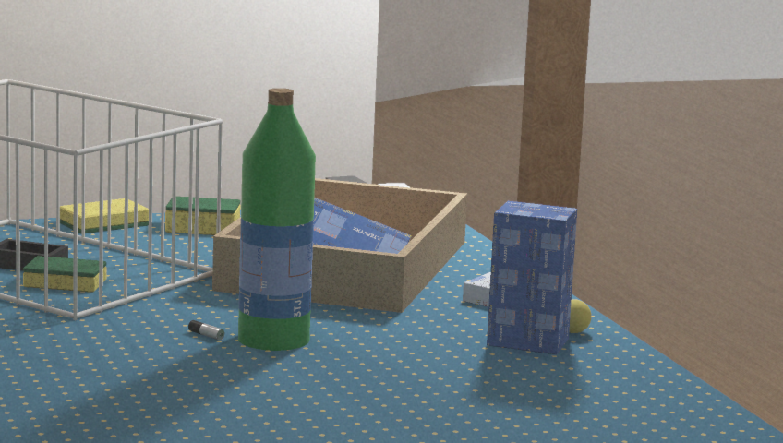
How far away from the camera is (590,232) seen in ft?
18.46

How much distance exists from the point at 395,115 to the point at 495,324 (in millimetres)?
4800

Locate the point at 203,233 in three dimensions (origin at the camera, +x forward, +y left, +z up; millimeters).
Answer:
(2870, 276, -18)

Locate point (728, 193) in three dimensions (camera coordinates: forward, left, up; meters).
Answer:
(6.180, -1.064, 0.089)

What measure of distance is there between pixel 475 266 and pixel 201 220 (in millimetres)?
415

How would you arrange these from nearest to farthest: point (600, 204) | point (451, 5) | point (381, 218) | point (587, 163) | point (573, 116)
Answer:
point (381, 218)
point (573, 116)
point (600, 204)
point (587, 163)
point (451, 5)

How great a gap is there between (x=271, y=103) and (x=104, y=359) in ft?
1.18

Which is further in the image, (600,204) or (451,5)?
(451,5)

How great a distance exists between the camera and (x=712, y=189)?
622.1 cm

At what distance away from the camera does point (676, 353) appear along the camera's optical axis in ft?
14.95

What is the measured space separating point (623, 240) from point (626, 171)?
915mm

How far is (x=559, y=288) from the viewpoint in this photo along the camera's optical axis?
2.37 m

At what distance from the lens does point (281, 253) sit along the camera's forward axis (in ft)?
7.64

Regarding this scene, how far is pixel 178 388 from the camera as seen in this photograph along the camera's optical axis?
7.261 feet

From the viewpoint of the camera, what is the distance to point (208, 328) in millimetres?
2393

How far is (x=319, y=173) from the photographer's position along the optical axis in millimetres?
3398

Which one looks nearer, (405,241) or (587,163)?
(405,241)
